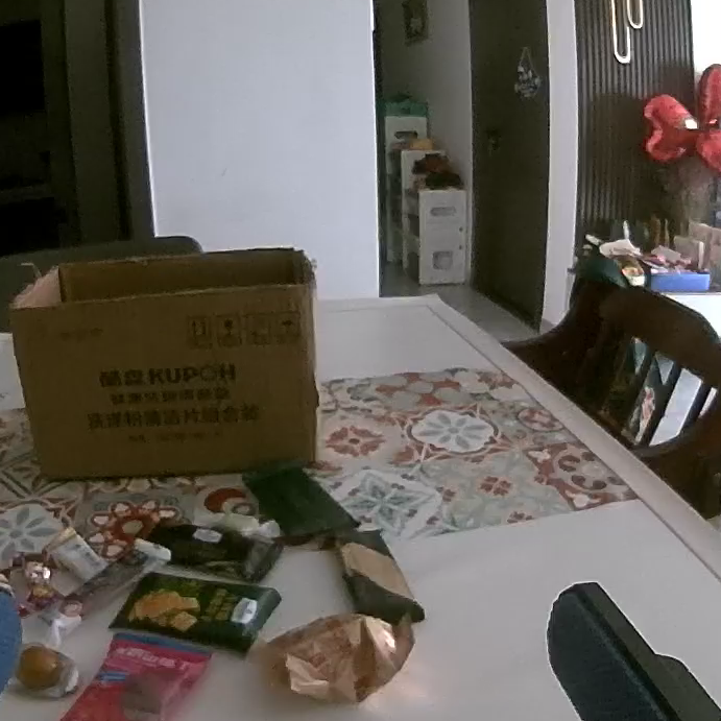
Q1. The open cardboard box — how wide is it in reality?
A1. Maybe 0.226 m.

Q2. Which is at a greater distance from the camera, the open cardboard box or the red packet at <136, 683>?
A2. The open cardboard box is deeper.

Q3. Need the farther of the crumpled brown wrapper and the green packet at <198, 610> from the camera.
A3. It's the green packet.

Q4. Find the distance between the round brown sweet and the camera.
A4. 0.307 m from the camera.

